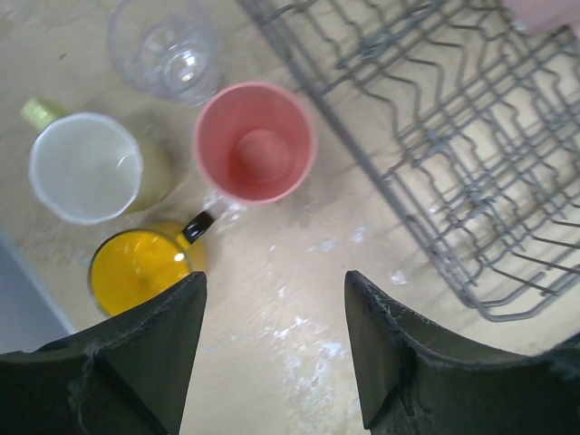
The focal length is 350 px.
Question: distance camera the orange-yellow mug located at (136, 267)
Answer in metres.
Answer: 0.376 meters

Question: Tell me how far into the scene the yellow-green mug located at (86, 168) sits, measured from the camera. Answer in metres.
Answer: 0.314 meters

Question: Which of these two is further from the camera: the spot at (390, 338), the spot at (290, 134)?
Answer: the spot at (290, 134)

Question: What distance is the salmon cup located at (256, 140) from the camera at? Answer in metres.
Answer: 0.377 meters

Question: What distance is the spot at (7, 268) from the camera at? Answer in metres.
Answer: 0.383 meters

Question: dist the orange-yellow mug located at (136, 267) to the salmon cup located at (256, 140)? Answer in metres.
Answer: 0.187 meters

